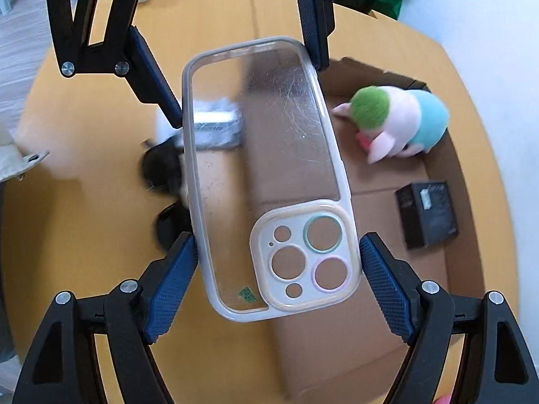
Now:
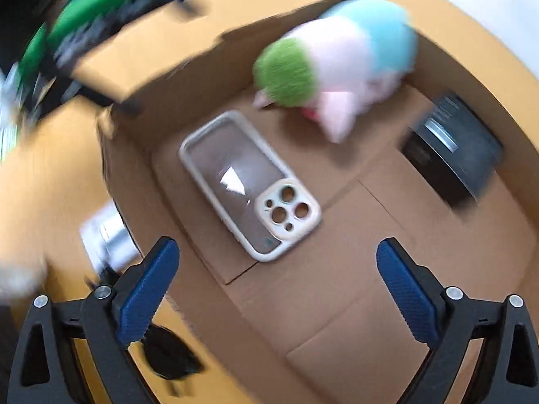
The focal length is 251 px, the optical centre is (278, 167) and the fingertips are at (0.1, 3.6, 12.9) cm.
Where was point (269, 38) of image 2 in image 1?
[369, 78]
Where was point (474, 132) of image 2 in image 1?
[444, 211]
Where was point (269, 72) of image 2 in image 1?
[362, 101]
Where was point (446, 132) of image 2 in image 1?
[428, 198]
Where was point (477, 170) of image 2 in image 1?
[434, 234]
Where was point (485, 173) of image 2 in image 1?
[437, 239]
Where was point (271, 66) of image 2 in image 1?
[366, 98]
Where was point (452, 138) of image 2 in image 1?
[430, 204]
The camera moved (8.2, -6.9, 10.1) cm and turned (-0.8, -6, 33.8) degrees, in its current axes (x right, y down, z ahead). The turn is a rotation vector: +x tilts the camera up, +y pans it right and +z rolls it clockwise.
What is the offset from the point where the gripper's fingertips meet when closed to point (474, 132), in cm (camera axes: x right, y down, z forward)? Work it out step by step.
In image 1: (444, 211)
Lens distortion: too large to triangulate
Depth ≈ 20.1 cm
Right of the camera ≈ 20.5 cm
Down from the camera ≈ -3.6 cm
From the fingertips = (right, down, depth) − fingertips = (20.5, -3.6, 20.1) − (0.1, 3.6, 12.9) = (20.4, -7.2, 7.2) cm
Between the fingers? no
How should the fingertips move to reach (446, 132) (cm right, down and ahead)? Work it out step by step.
In image 1: (428, 198)
Lens distortion: too large to triangulate
Depth ≈ 20.3 cm
Right of the camera ≈ 16.4 cm
Down from the camera ≈ -3.4 cm
From the fingertips = (right, down, depth) − fingertips = (16.4, -3.4, 20.3) − (0.1, 3.6, 12.9) = (16.3, -7.0, 7.4) cm
Between the fingers? no
